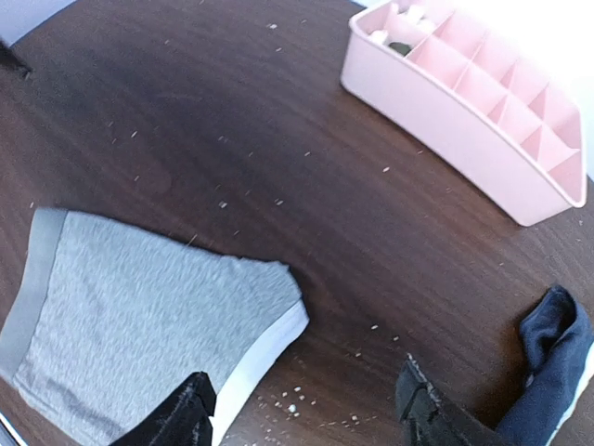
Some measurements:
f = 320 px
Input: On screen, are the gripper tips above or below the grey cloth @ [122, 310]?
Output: Below.
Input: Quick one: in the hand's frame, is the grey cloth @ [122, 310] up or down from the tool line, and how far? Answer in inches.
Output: Down: 2.2 in.
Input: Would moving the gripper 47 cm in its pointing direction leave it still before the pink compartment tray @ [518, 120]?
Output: No.
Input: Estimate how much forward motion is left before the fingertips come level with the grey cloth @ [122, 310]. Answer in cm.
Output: 9.7 cm.
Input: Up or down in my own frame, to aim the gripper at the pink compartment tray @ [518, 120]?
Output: Up.
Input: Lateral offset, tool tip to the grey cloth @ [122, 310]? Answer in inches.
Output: Left: 5.4 in.
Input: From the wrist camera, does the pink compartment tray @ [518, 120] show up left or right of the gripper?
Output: Right.
